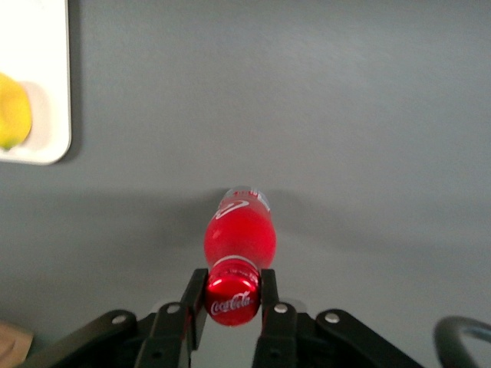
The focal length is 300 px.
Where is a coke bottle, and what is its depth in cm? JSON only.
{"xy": [239, 238], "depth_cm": 17.2}
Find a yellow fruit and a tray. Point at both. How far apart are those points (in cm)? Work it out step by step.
Yellow fruit: pixel (12, 111), depth ≈ 31.5 cm
Tray: pixel (36, 92), depth ≈ 34.3 cm
Offset across the image ≈ 3.0 cm
Depth offset = 34.3 − 31.5 = 2.8 cm
Distance = √(offset across the image² + depth offset²) = √(3.0² + 2.8²) = 4.1 cm
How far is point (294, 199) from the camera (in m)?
0.376
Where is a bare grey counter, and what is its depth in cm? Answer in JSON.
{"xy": [360, 107], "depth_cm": 35.6}
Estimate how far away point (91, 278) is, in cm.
39.3
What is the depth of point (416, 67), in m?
0.347
